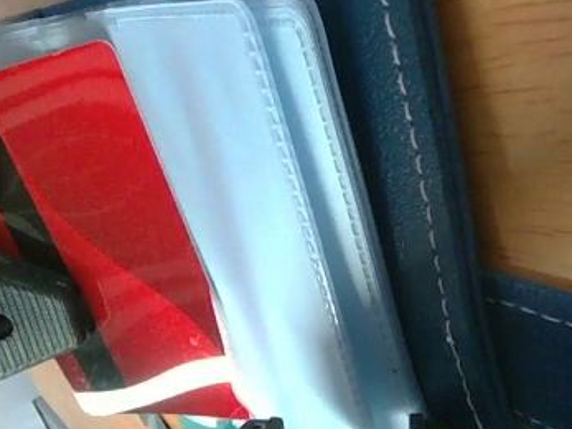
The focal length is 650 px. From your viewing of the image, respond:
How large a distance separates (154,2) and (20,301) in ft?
0.264

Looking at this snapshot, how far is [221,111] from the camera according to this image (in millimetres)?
90

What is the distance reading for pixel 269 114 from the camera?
3.08 inches

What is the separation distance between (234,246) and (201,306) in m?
0.031

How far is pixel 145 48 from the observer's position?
105mm

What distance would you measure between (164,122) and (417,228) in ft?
0.186

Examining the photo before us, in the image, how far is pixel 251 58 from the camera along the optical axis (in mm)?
76

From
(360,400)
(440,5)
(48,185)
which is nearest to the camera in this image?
(440,5)

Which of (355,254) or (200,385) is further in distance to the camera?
(200,385)

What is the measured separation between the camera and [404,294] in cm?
7.8

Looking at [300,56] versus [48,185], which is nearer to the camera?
[300,56]

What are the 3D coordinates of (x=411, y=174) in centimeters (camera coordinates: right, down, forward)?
(1.4, -0.4, 7.0)

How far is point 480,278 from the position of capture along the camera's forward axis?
72 millimetres

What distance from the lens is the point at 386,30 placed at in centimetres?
6.4

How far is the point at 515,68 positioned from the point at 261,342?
2.86 inches

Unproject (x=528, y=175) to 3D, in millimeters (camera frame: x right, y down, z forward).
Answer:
(25, -4, 64)

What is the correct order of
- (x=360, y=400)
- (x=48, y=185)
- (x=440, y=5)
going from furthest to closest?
(x=48, y=185), (x=360, y=400), (x=440, y=5)

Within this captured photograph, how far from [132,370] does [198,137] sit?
0.072m

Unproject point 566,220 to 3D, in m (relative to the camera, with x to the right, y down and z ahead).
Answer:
(0.028, 0.001, 0.062)

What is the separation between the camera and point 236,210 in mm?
101

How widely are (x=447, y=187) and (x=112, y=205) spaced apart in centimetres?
8.5

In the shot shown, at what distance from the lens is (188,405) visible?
0.492 feet

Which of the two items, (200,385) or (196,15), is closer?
(196,15)
